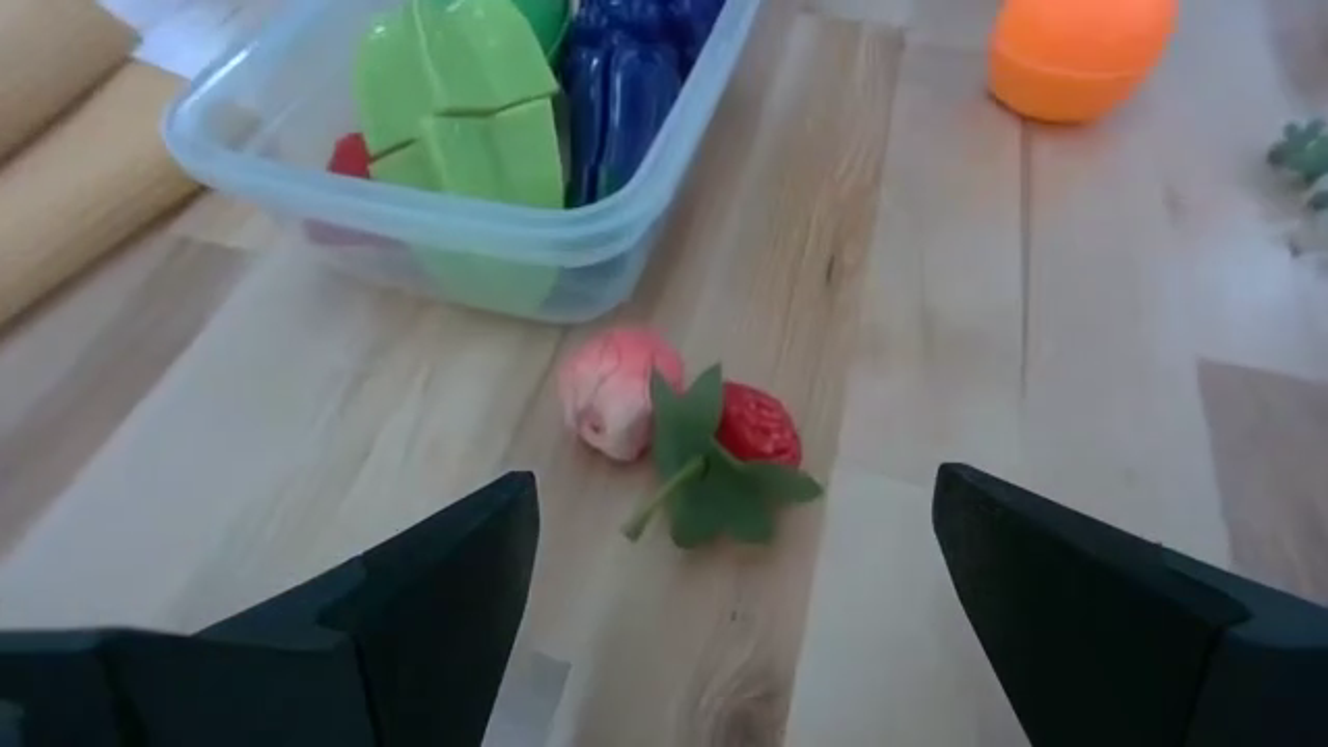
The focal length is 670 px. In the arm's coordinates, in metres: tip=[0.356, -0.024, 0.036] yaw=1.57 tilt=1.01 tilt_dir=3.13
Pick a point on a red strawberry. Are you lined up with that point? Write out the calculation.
Red strawberry: at (758, 432)
Spot straight below the gripper: (715, 592)
Gap right in the image ≈ 0.007 m
Gap up in the image ≈ 0.022 m
Image right, in the arm's axes = (cos(yaw), sin(yaw)) = (cos(1.57), sin(1.57)) = (0.001, 1.000)
Image up, in the arm's axes = (-sin(yaw), cos(yaw)) = (-1.000, 0.001)
Move = gap right × image right + gap up × image up = 0.007 × (0.001, 1.000) + 0.022 × (-1.000, 0.001) = (-0.022, 0.007) m
Goal = tip + move = (0.356, -0.024) + (-0.022, 0.007) = (0.334, -0.017) m
Length of the move = √((-0.022)² + 0.007²) = 0.023 m
Lined up (within 0.02 m)? 0.023 ≥ 0.02, so no
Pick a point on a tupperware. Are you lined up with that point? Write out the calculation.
Tupperware: at (256, 123)
Spot straight below the gripper: (715, 592)
Gap right in the image ≈ -0.114 m
Gap up in the image ≈ 0.101 m
Image right, in the arm's axes = (cos(yaw), sin(yaw)) = (cos(1.57), sin(1.57)) = (0.001, 1.000)
Image up, in the arm's axes = (-sin(yaw), cos(yaw)) = (-1.000, 0.001)
Move = gap right × image right + gap up × image up = -0.114 × (0.001, 1.000) + 0.101 × (-1.000, 0.001) = (-0.101, -0.114) m
Goal = tip + move = (0.356, -0.024) + (-0.101, -0.114) = (0.255, -0.138) m
Length of the move = √((-0.101)² + (-0.114)²) = 0.152 m
Lined up (within 0.02 m)? 0.152 ≥ 0.02, so no
